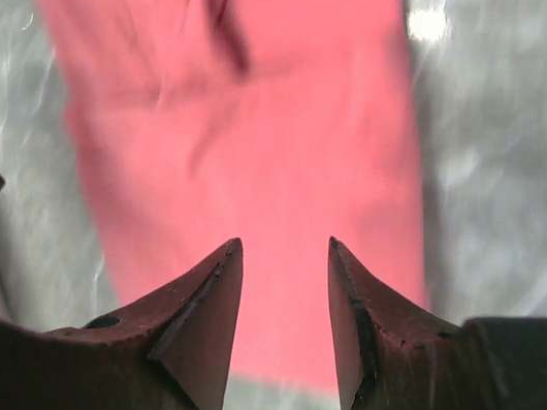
1. Find which of the point at (219,75) and the point at (372,318) lies farther from the camera.
The point at (219,75)
2. Please report the distance between the lens and the point at (70,297). Roughly is fine.
43 cm
3. Which sits in front relative to the camera, the point at (342,170) or the point at (476,74)?
The point at (476,74)
